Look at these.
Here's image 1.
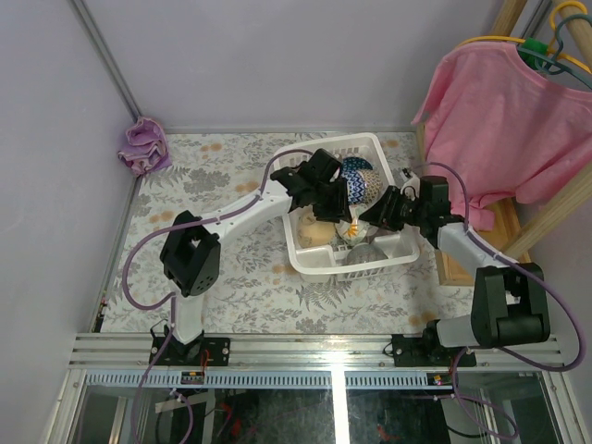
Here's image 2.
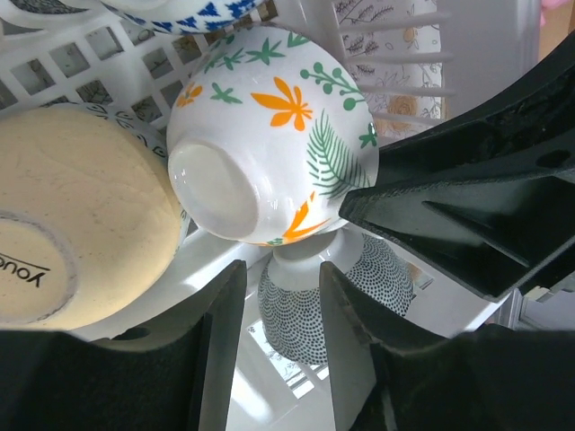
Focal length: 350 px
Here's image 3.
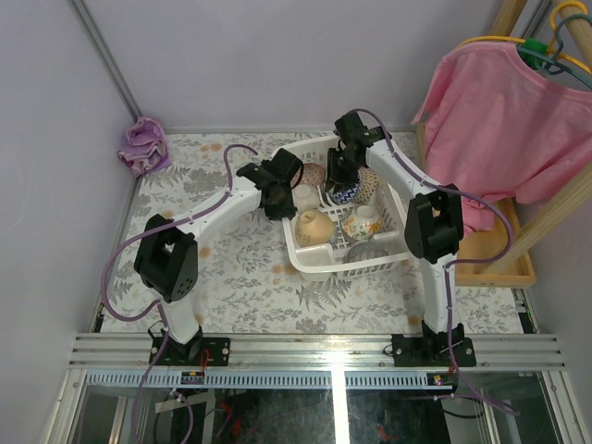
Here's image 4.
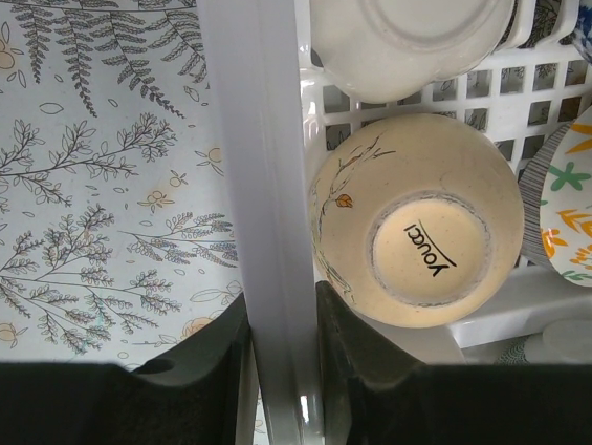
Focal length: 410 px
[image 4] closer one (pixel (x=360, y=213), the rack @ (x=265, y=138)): rack @ (x=265, y=138)
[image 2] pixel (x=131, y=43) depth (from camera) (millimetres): 192
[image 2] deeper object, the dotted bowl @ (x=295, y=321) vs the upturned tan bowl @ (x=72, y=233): dotted bowl
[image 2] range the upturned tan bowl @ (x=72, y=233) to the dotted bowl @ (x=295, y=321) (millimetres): 122
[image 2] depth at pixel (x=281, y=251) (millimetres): 232
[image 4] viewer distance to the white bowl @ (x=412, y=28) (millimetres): 148
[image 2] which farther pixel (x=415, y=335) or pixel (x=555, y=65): pixel (x=555, y=65)
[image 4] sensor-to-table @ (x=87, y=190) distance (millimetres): 223
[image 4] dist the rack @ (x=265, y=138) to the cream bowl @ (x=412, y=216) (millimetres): 98
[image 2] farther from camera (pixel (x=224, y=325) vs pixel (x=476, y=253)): pixel (x=476, y=253)
